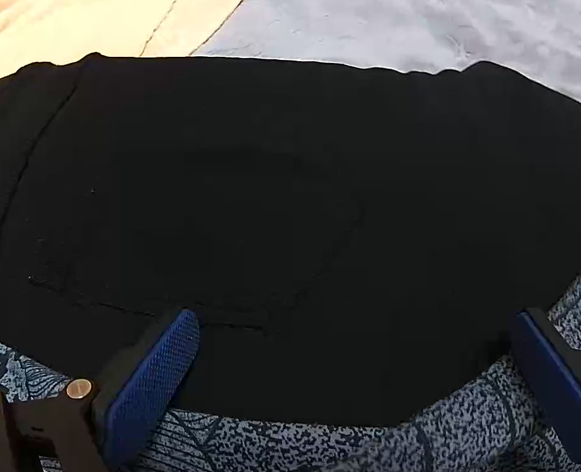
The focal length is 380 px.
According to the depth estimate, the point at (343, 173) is 5.5 in from the camera.
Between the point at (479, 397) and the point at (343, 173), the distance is 3.6 in.
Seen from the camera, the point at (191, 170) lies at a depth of 5.5 in.
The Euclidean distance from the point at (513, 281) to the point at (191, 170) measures 5.0 in.
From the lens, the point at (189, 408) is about 4.1 in away.
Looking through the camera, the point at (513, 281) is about 4.5 in away.
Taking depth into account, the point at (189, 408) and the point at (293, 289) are 2.0 in apart.
